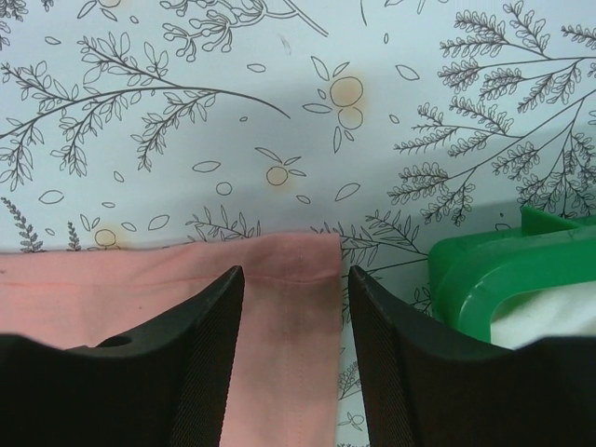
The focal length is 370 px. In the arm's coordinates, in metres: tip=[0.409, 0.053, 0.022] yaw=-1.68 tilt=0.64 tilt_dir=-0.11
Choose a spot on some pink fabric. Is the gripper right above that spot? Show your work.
Pink fabric: at (65, 300)
Spot straight below the gripper: (295, 267)
Gap right in the image ≈ -0.103 m
Gap up in the image ≈ -0.015 m
Image right, in the arm's axes = (cos(yaw), sin(yaw)) = (cos(-1.68), sin(-1.68)) = (-0.109, -0.994)
Image up, in the arm's axes = (-sin(yaw), cos(yaw)) = (0.994, -0.109)
Move = gap right × image right + gap up × image up = -0.103 × (-0.109, -0.994) + (-0.015) × (0.994, -0.109) = (-0.004, 0.104) m
Target = tip + move = (0.409, 0.053) + (-0.004, 0.104) = (0.405, 0.157) m
Length of the move = √((-0.004)² + 0.104²) = 0.104 m
Lined up (within 0.02 m)? 0.104 ≥ 0.02, so no
